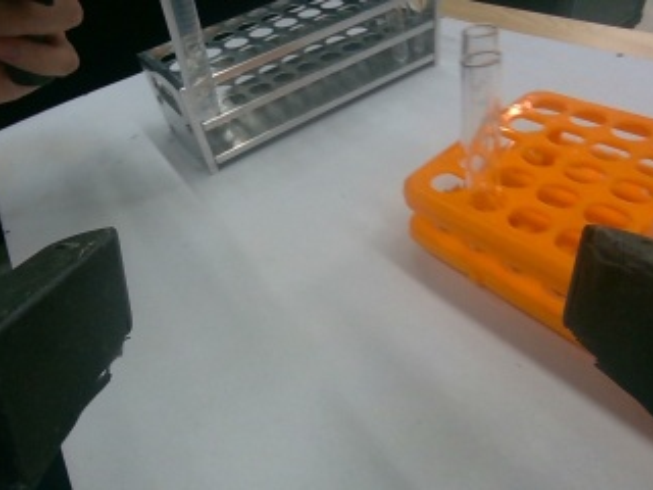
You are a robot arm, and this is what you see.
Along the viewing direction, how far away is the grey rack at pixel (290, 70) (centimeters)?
35.4
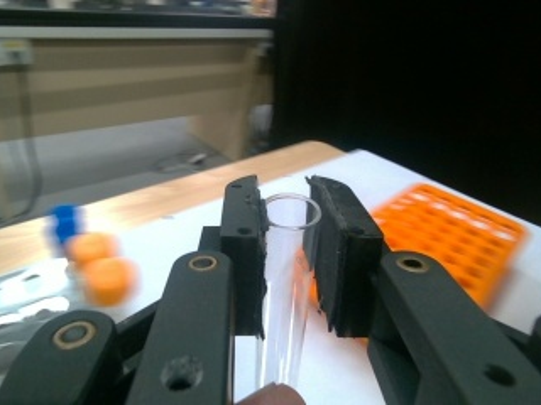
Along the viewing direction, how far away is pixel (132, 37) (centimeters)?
140.4
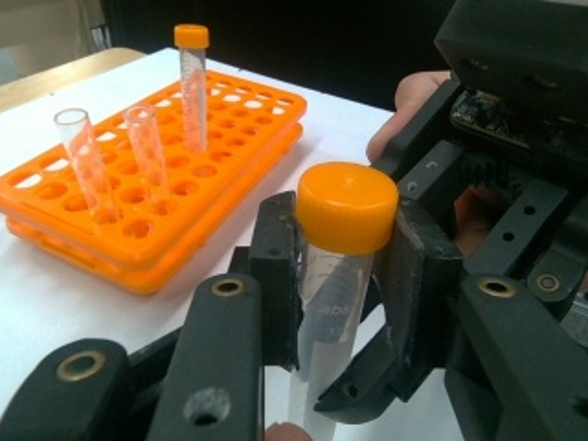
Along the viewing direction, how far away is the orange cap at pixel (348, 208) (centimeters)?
8.5
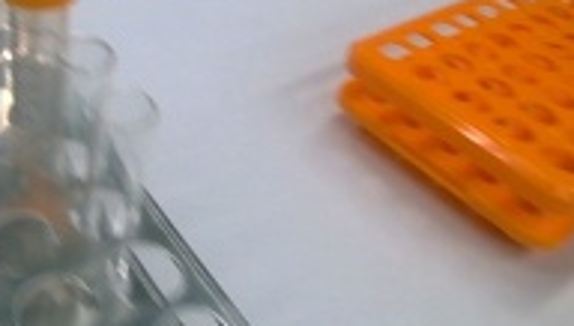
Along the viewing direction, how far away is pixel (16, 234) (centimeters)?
16.3
